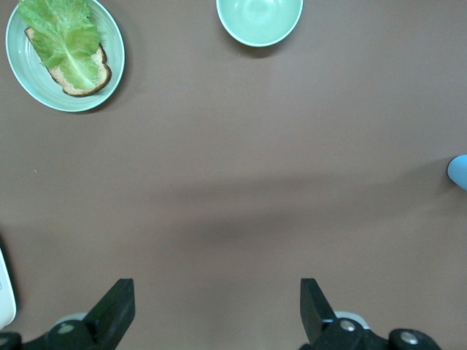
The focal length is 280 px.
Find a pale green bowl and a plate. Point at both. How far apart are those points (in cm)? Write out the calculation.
Pale green bowl: at (257, 22), depth: about 48.5 cm
Plate: at (33, 76), depth: about 50.3 cm
Offset in the image plane: about 41.0 cm
Depth offset = 50.3 - 48.5 = 1.8 cm
Total distance = sqrt(offset in the image plane^2 + depth offset^2) = sqrt(41.0^2 + 1.8^2) = 41.0 cm
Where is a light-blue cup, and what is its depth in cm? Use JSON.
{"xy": [456, 175], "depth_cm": 51.6}
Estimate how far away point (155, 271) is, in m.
0.59
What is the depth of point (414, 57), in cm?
50.3
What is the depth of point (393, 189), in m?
0.55
